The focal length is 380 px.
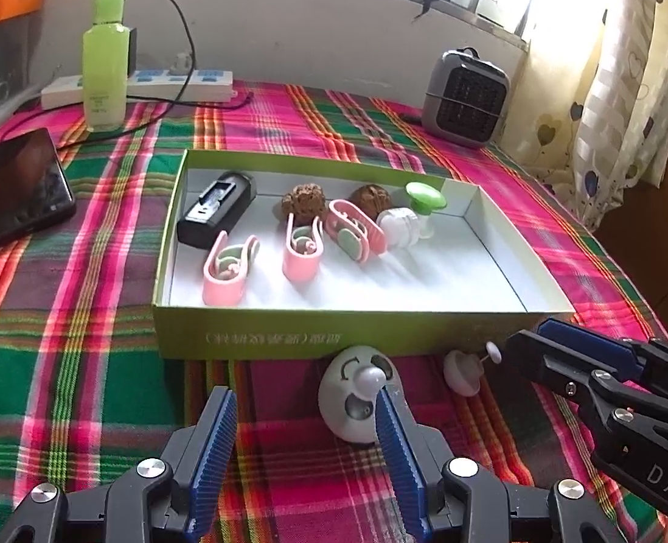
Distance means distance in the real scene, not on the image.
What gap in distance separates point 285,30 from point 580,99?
2.037 ft

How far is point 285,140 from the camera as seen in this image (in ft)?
1.165

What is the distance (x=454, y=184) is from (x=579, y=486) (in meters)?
0.271

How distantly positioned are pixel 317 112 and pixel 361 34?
267 mm

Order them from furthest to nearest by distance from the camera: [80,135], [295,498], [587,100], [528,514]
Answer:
[587,100], [80,135], [295,498], [528,514]

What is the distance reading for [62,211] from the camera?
0.200 meters

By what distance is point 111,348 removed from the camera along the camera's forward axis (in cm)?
15.1

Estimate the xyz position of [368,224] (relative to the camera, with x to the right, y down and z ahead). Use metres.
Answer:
(0.023, -0.031, 0.248)

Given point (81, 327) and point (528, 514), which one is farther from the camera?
point (81, 327)

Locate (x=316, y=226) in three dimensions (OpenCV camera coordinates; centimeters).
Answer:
(-1.1, -2.8, 23.0)

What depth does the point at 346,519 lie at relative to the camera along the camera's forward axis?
0.406 feet

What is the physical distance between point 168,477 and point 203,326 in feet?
0.266

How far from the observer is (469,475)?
7.2 cm

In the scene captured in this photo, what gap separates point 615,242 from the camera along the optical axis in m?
0.892

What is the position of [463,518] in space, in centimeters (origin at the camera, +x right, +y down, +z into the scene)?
(2.8, 5.0, 6.1)

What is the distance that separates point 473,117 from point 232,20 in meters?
0.413

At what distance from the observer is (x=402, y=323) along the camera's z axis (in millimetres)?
169

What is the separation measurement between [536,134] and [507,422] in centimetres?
73.0

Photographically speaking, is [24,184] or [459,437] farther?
[24,184]

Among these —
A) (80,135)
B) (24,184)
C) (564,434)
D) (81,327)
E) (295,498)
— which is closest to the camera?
(295,498)

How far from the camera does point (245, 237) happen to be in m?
0.229

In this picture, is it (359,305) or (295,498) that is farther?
(359,305)

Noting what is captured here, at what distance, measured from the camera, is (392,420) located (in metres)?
0.098
